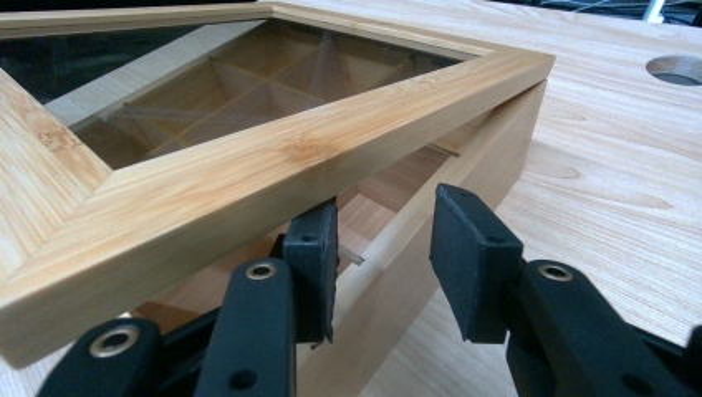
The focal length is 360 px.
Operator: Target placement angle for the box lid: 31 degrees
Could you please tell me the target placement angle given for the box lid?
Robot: The target placement angle for the box lid is 31 degrees.
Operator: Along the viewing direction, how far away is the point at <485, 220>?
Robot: 3.1 in.
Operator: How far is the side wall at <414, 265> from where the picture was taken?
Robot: 6.0 in.
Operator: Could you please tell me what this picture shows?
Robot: A black two-jaw gripper is positioned at the edge of a partly open wooden box with a clear window in its lid.
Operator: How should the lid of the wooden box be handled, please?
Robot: Gently, by its wooden frame.
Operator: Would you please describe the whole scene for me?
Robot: A light wooden box with a framed, see-through lid sits on a pale wood-grain surface, and its lid is partly raised. Dividers are visible inside the box, and a black gripper with two jaws reaches in from the bottom of the view. A round hole can be seen in the surface at the upper right.
